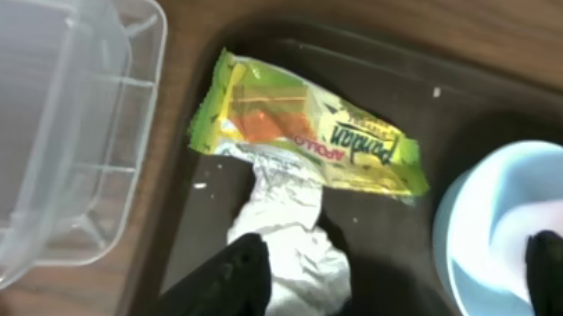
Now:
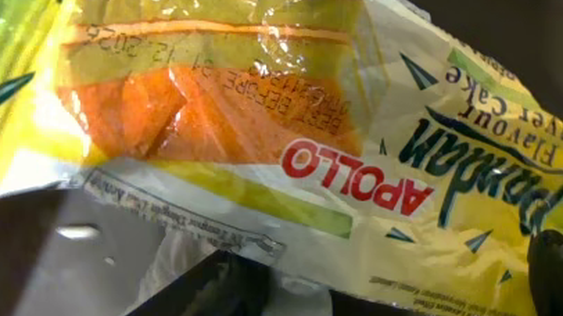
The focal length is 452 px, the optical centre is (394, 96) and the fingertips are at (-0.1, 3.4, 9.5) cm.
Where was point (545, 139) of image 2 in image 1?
[380, 128]
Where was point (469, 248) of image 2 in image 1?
[364, 170]
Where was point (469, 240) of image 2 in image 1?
[363, 168]
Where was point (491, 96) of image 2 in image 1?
[357, 114]
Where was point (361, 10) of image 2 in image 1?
[308, 89]
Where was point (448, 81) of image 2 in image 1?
[341, 110]
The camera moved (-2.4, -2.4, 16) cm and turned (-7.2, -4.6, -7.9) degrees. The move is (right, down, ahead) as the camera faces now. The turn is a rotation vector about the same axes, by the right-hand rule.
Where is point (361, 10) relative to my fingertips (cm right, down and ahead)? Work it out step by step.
Same point in image 1: (308, 89)
Lens distortion: too large to triangulate
Depth: about 7.6 cm
Right of the camera = (x - centre x) * depth / focal length = (361 - 394) * 7.6 / 452 = -0.6 cm
Down from the camera = (y - centre y) * depth / focal length = (10 - 96) * 7.6 / 452 = -1.4 cm
From the fingertips = (right, down, depth) - fingertips = (-0.6, -1.4, 7.6) - (-0.1, 3.4, 9.5) = (-0.5, -4.8, -1.9) cm
If I closed now, would that point be between the fingertips? no
